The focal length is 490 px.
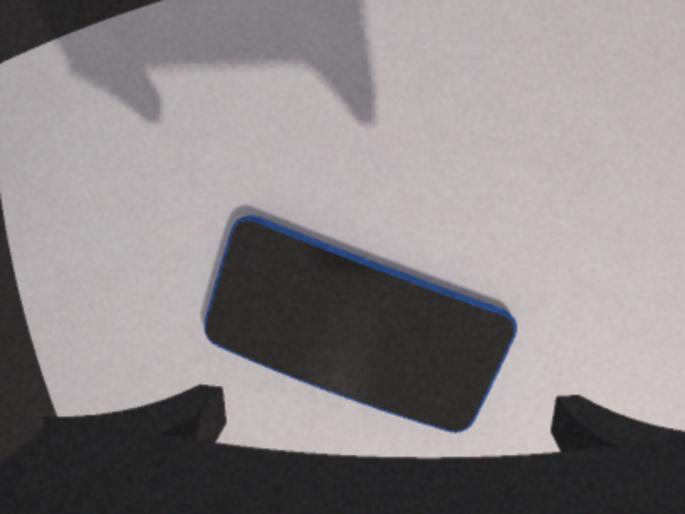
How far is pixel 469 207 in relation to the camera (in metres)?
0.233

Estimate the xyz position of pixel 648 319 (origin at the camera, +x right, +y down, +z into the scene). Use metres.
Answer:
(0.168, 0.039, 0.232)

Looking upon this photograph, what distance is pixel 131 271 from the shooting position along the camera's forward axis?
10.38 inches

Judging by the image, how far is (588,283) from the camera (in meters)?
0.233

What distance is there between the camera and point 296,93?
23.3 centimetres

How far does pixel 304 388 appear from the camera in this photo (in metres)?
0.263

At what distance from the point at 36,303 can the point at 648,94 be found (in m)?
0.387

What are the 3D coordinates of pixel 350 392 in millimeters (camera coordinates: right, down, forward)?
(3, 71, 251)

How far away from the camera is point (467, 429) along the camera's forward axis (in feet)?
0.818

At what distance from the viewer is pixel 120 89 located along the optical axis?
0.803 feet

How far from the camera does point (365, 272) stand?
0.238 metres
